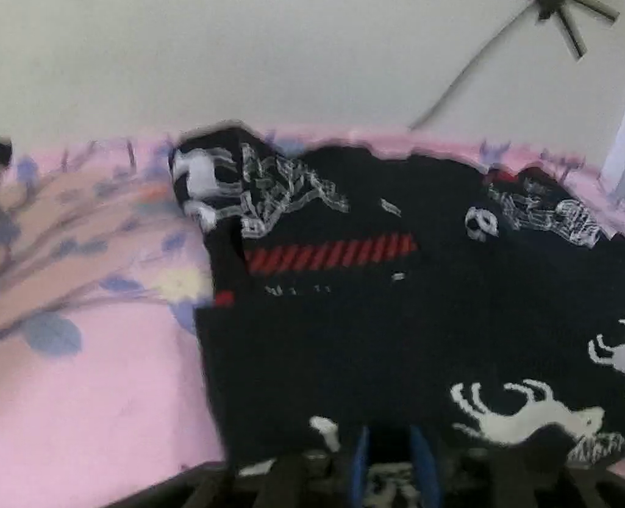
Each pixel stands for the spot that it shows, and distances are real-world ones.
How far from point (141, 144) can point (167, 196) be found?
0.126 m

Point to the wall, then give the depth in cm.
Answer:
(291, 32), 43.4 cm

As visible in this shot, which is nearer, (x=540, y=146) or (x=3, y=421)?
(x=3, y=421)

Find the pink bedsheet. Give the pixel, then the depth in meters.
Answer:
(47, 416), 0.165 meters

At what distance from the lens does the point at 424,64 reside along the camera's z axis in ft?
1.601

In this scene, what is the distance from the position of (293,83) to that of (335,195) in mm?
204

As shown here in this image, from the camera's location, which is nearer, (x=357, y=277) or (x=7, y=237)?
(x=357, y=277)

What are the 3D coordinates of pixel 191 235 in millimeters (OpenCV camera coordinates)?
(-82, -14, 303)

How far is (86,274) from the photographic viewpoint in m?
0.254

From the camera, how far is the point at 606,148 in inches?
24.59

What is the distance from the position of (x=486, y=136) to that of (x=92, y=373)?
21.15 inches

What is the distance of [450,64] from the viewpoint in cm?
49.5

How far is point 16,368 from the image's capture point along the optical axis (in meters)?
0.185

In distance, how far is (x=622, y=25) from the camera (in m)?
0.507

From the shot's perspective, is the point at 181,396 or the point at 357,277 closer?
the point at 181,396

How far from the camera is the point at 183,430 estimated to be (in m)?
0.169

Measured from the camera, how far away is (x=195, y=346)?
211 millimetres

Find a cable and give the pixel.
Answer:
[460,78]

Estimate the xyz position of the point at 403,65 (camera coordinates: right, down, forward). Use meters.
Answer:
(0.094, -0.218, 0.483)

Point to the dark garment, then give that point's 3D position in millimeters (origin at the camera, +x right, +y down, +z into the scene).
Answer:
(413, 300), at (53, 24, 235)

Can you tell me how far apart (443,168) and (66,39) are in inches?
15.96
